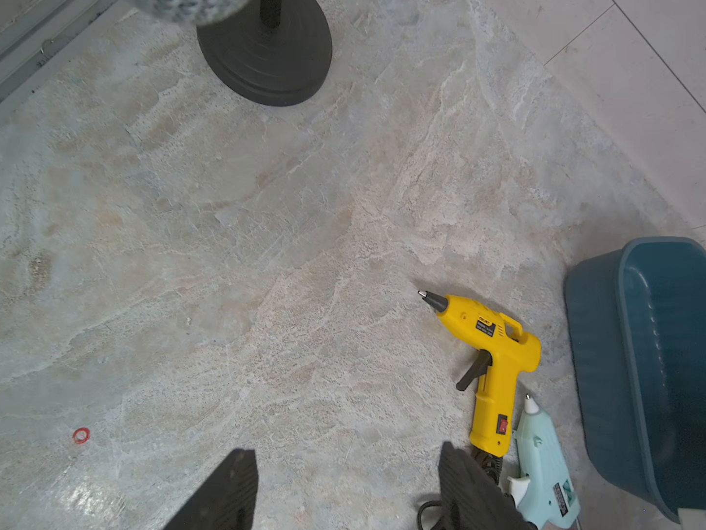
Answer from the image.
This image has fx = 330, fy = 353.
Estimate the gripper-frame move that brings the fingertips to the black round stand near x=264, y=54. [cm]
Left by 6.8 cm, up by 11.7 cm, forward by 24.6 cm.
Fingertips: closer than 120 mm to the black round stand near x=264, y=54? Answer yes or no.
No.
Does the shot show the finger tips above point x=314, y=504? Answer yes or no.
Yes.
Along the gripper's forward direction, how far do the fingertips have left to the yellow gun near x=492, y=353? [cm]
Approx. 17.2 cm.
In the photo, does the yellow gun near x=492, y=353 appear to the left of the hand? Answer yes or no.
No.
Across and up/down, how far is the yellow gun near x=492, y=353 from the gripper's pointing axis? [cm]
Right by 13.0 cm, down by 10.7 cm.
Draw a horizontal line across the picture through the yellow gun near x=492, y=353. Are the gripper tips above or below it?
Below.
